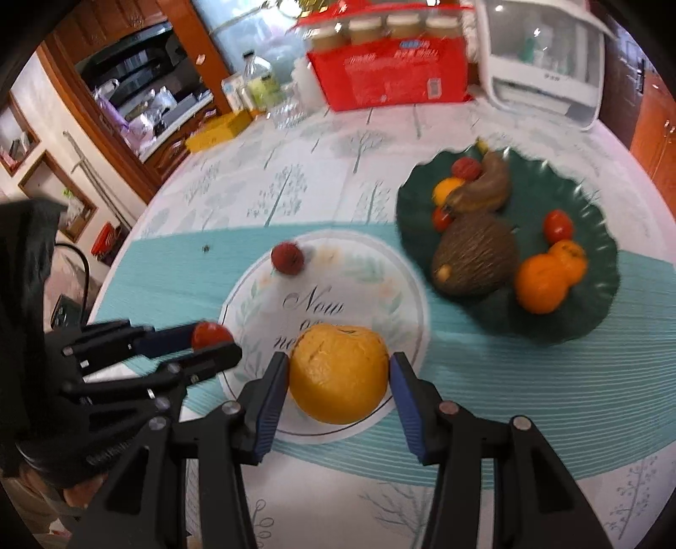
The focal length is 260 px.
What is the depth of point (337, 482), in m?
0.15
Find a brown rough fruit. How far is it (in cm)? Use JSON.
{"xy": [475, 259], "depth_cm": 15.0}
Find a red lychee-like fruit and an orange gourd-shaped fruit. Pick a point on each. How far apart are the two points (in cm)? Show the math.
Red lychee-like fruit: at (287, 259), depth ≈ 23.5 cm
Orange gourd-shaped fruit: at (549, 277), depth ≈ 14.1 cm
Difference in the image plane ≈ 20.1 cm
Depth difference = 23.5 − 14.1 = 9.4 cm
Straight-line distance = √(difference in the image plane² + depth difference²) = √(20.1² + 9.4²) = 22.2 cm
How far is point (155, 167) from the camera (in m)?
1.06
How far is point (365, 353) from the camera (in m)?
0.12
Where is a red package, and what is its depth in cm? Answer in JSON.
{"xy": [393, 72], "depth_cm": 32.6}
